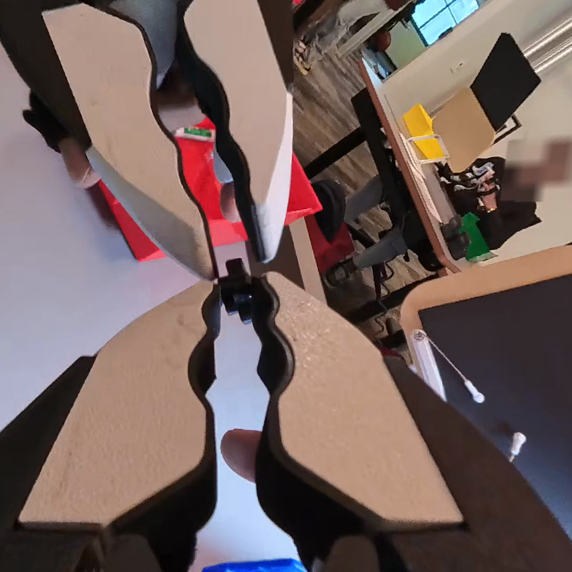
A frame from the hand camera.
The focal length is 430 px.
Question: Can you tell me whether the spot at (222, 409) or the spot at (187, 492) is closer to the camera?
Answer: The spot at (187, 492) is closer.

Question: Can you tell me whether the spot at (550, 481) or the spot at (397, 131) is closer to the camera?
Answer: The spot at (550, 481) is closer.

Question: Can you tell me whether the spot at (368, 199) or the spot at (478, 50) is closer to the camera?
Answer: The spot at (368, 199) is closer.

